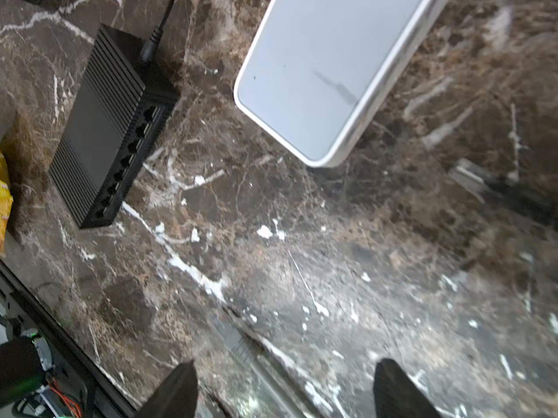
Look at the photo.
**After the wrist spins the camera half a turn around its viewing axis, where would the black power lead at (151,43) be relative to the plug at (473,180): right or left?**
right

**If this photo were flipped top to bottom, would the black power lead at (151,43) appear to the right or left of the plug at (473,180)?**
left

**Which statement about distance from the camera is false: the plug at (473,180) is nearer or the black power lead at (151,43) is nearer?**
the black power lead is nearer

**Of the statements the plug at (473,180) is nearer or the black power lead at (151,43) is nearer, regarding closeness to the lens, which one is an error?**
the black power lead is nearer

